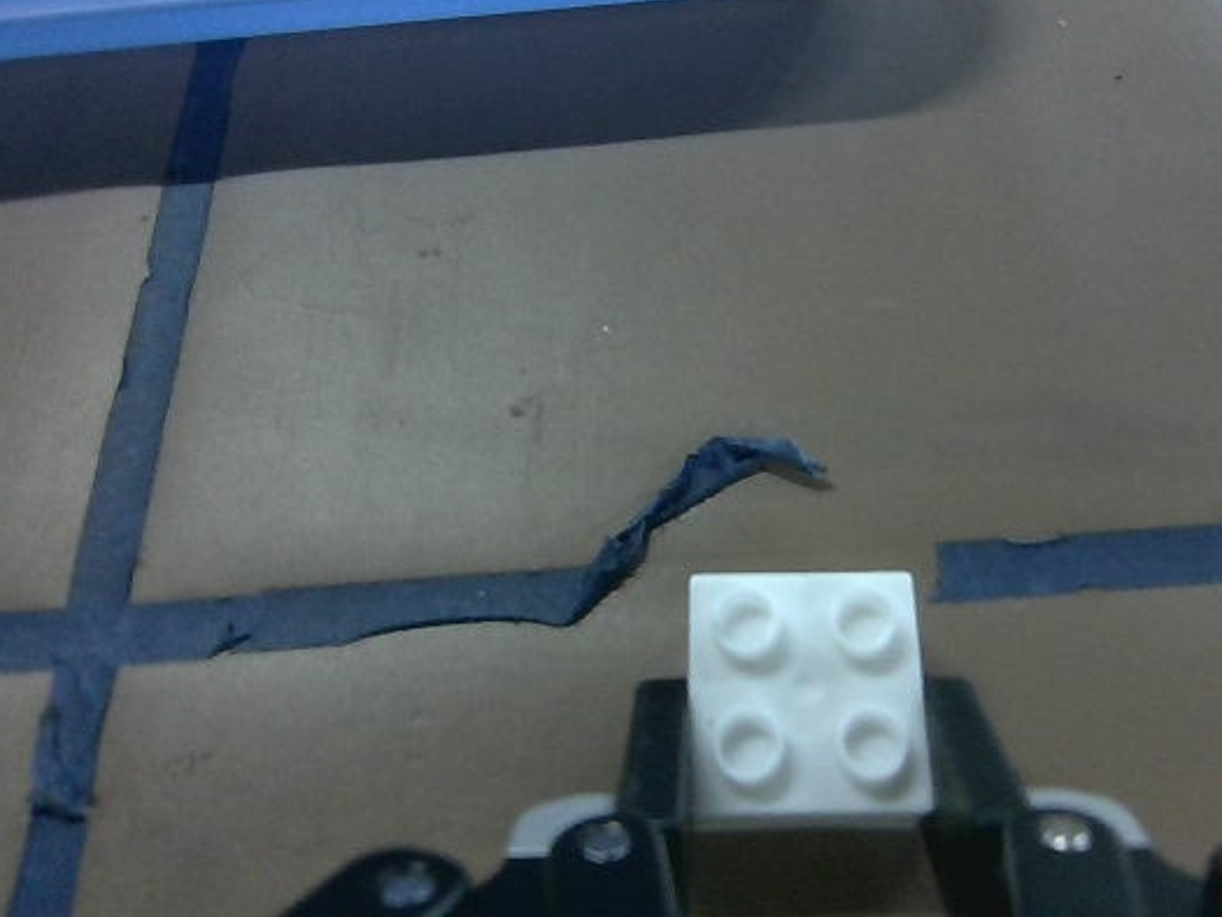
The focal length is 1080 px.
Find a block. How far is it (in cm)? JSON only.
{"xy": [804, 662], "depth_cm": 14.6}
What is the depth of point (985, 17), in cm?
24.0
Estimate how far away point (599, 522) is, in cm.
18.1
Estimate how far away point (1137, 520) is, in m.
0.181
